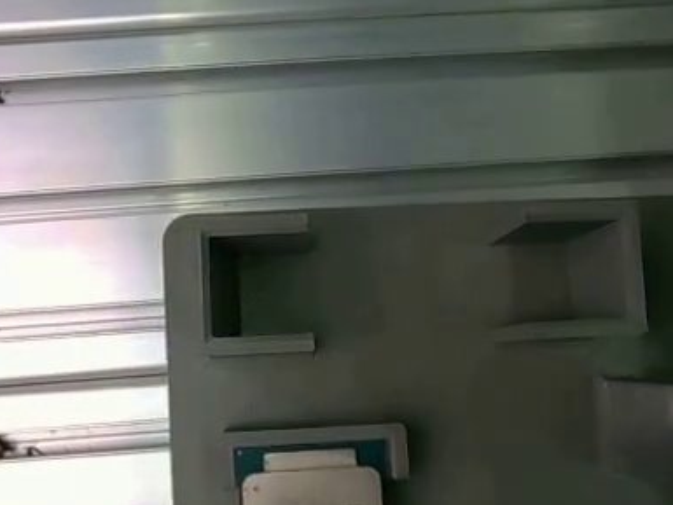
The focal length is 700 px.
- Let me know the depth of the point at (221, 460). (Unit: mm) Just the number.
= 213
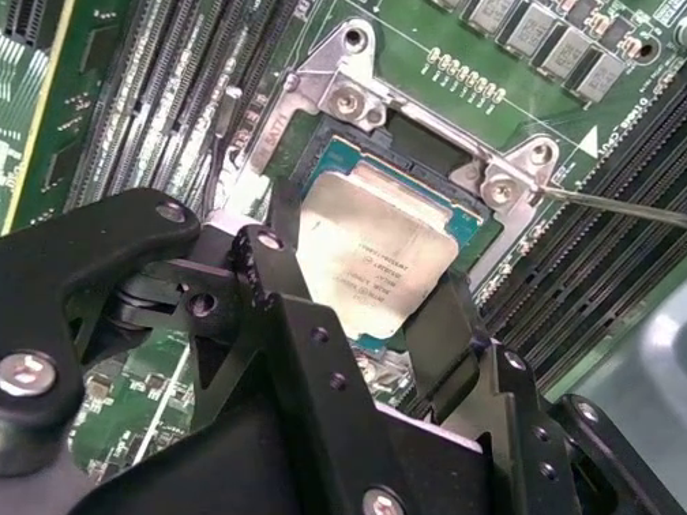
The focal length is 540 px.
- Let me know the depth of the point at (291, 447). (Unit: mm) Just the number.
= 73
